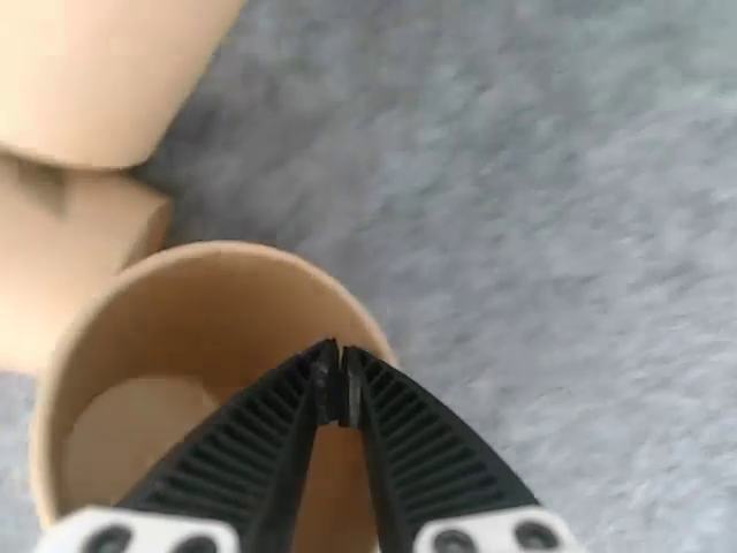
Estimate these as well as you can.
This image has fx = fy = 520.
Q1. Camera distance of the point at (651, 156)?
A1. 14.8 cm

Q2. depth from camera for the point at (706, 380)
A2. 17.4 cm

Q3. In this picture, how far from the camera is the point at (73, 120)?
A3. 10.3 cm

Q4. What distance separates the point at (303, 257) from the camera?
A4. 16.3 cm

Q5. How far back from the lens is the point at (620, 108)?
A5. 14.4 cm

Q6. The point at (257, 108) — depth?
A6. 14.8 cm

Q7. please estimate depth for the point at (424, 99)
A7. 14.5 cm

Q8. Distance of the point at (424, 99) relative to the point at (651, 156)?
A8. 6.6 cm

